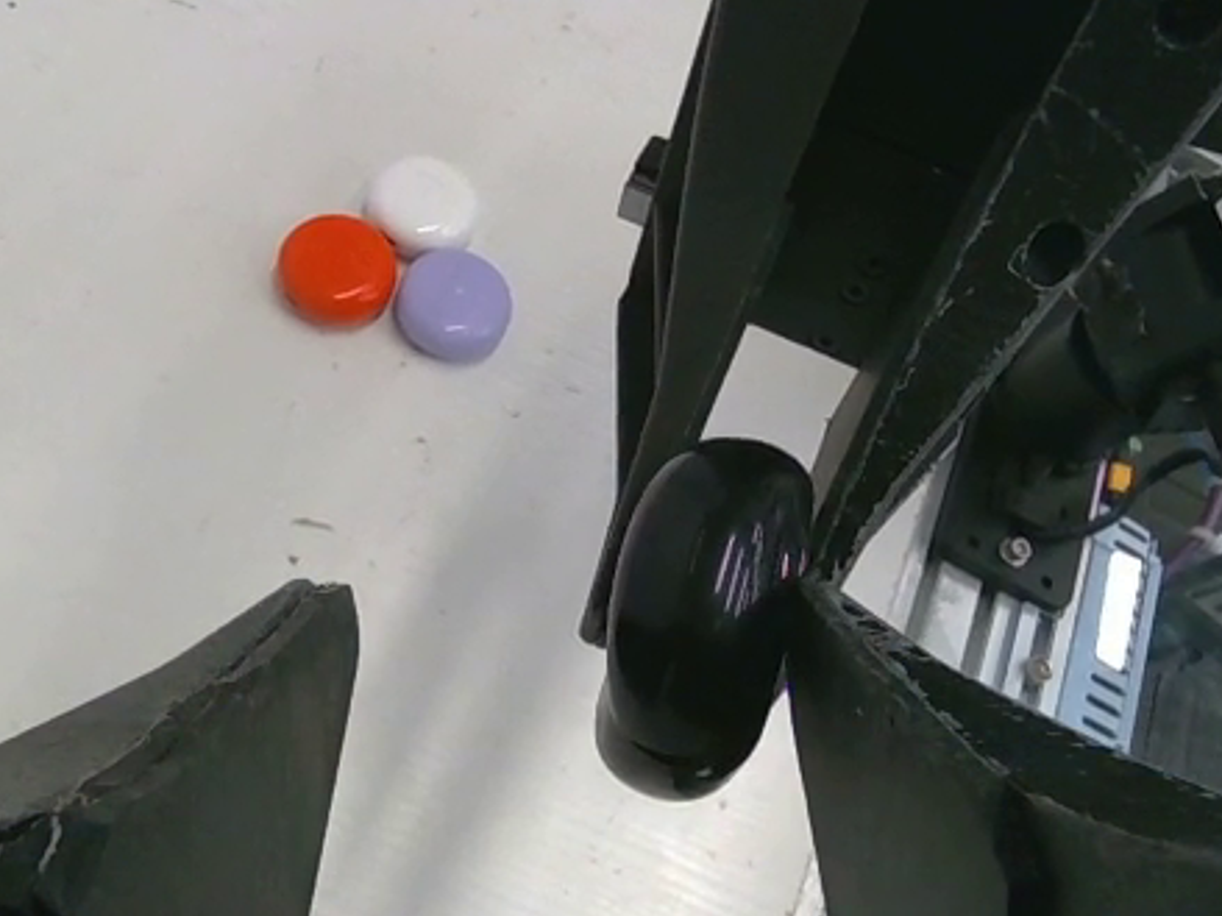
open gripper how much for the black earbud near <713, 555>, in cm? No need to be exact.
2 centimeters
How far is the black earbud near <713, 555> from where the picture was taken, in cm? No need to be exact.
14 centimeters
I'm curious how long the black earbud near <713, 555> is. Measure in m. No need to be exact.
0.05 meters
